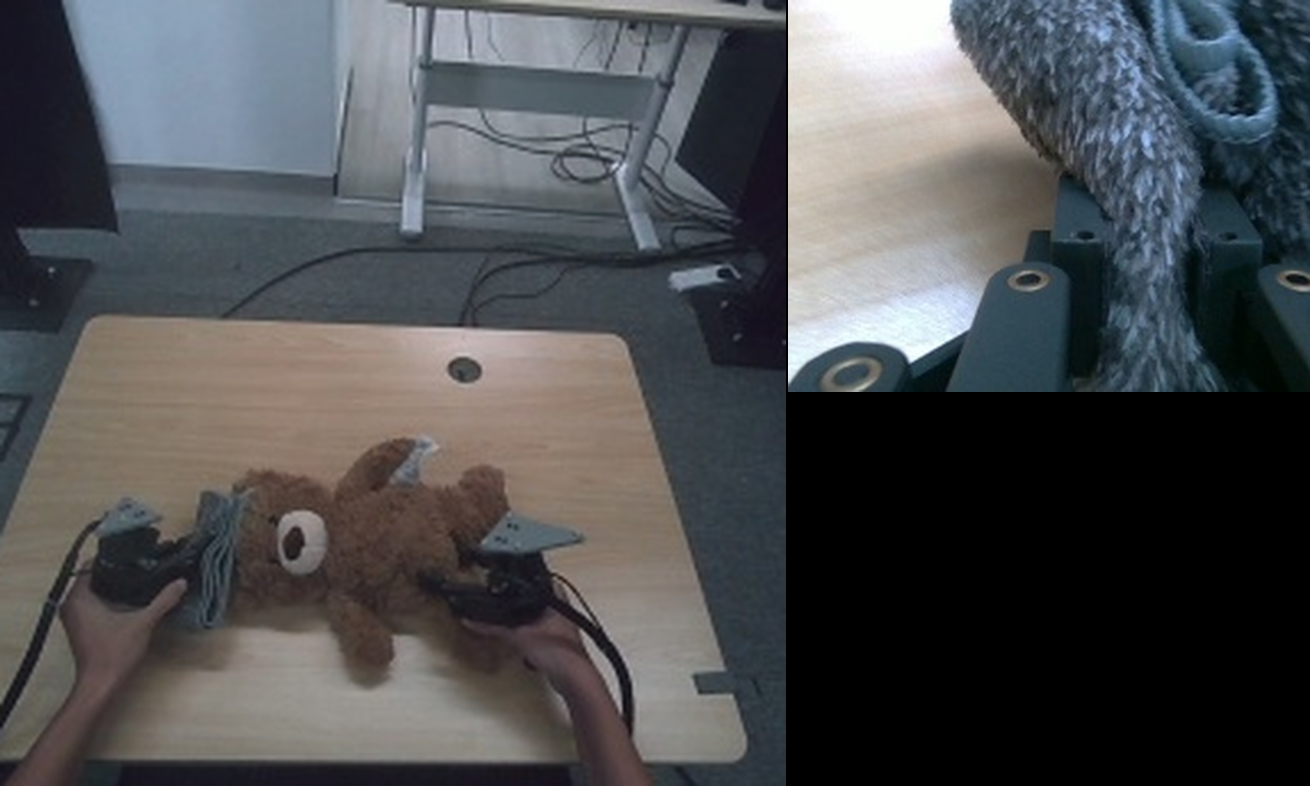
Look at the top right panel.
<question>From where this photo was taken, how far away is the cloth at column 1140, row 202?</question>
<answer>8.7 centimeters.</answer>
<question>Is point column 1069, row 83 farther from the camera than point column 1265, row 343? Yes or no?</question>
<answer>Yes.</answer>
<question>Which has the larger distance to the camera, point column 1295, row 343 or point column 854, row 115?</question>
<answer>Point column 854, row 115.</answer>
<question>What distance is there between the cloth at column 1140, row 202 and point column 830, row 138?</question>
<answer>9.7 centimeters.</answer>
<question>For this image, determine the depth of point column 914, row 172.</question>
<answer>14.3 centimeters.</answer>
<question>How far is point column 1160, row 197 from me, looking through this camera?</question>
<answer>8.7 centimeters.</answer>
<question>Give the depth of point column 830, row 138 relative to the camera.</question>
<answer>14.5 centimeters.</answer>
